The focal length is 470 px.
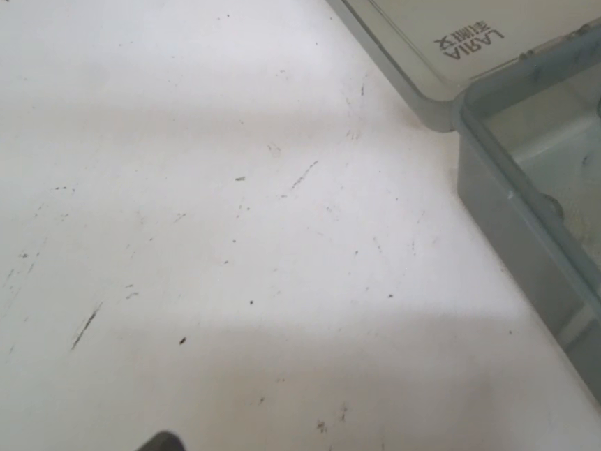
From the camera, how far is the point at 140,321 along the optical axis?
0.169 metres

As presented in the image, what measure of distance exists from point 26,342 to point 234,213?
71mm

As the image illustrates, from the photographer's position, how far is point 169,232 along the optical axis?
0.599 ft

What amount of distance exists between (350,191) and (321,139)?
0.026 metres

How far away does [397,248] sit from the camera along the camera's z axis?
0.160 meters

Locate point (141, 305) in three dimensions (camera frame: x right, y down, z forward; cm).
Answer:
(-4.8, 2.3, 17.2)

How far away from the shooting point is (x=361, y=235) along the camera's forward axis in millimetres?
165

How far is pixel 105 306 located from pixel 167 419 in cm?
4.2

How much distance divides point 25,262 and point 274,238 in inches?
3.28

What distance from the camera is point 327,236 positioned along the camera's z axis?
0.168m

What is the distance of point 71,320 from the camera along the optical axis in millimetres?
175

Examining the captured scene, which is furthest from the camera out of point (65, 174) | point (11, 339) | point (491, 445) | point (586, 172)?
point (65, 174)

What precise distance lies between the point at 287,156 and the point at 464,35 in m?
0.084

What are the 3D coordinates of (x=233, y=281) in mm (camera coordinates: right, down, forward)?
(-20, 17, 168)

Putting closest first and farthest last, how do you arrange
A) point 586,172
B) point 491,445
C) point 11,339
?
point 491,445
point 586,172
point 11,339

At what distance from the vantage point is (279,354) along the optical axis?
0.154 metres

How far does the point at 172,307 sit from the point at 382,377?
0.236 ft

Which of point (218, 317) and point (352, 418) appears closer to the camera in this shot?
point (352, 418)

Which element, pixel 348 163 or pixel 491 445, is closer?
pixel 491 445

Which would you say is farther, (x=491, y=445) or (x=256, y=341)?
(x=256, y=341)

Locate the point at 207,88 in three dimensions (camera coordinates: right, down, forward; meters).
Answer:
(-0.037, -0.055, 0.212)

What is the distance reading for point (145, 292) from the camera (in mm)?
174

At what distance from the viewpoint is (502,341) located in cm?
13.8
